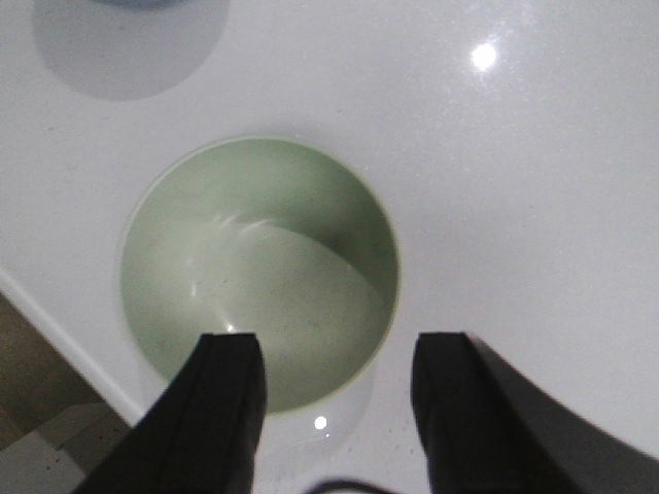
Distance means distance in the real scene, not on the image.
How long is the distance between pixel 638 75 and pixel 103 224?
325mm

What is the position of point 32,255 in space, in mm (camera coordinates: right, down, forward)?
(-178, 13, 311)

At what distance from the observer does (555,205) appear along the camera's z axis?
0.931ft

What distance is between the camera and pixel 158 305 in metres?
0.250

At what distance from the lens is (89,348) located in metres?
0.297

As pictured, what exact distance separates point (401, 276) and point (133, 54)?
23.4cm

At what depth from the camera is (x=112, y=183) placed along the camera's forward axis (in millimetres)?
314

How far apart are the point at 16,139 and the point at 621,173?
0.364 metres

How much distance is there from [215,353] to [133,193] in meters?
0.236

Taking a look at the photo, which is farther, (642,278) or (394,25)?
(394,25)

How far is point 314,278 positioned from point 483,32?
0.179 meters

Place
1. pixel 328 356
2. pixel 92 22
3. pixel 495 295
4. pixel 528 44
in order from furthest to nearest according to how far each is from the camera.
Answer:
pixel 92 22
pixel 528 44
pixel 495 295
pixel 328 356

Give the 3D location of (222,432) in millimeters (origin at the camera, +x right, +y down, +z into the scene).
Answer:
(-16, 31, 81)

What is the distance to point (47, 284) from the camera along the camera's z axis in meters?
0.307

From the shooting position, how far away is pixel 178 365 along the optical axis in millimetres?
240

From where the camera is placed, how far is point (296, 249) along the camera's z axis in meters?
0.285

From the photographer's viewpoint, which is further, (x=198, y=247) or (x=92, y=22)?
(x=92, y=22)

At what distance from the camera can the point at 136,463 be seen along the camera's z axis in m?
0.075

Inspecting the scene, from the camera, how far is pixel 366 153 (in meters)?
0.300

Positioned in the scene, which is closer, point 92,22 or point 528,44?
point 528,44

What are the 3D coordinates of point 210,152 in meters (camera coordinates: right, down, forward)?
(-0.056, -0.040, 0.246)

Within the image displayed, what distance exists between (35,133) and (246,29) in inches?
5.89

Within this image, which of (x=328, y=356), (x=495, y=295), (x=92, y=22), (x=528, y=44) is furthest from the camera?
(x=92, y=22)
